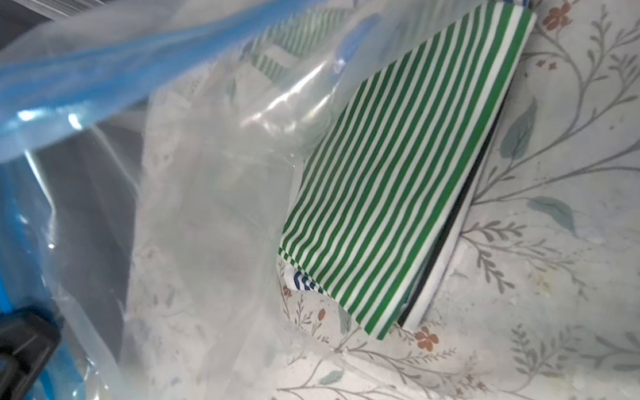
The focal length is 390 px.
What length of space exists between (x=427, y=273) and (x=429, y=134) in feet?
0.268

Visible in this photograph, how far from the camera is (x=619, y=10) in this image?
21.1 cm

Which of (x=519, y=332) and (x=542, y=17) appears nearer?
(x=519, y=332)

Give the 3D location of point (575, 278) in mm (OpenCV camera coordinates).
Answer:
(122, 36, 197)

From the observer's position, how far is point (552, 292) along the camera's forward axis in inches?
7.97

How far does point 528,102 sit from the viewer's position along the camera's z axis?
0.232m

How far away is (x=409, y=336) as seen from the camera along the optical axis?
25.2 cm

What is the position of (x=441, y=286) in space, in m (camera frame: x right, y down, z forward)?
(0.074, 0.051, 0.245)

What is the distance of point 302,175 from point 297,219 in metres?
0.037

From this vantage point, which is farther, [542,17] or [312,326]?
[312,326]

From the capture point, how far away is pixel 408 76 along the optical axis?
275 millimetres

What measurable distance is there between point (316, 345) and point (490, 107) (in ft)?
0.652

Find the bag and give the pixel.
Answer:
(223, 166)

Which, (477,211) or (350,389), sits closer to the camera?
(477,211)

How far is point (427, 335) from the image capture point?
0.799 ft

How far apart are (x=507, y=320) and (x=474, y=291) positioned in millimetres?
22

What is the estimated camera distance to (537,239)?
8.39 inches

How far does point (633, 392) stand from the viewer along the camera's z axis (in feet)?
0.570
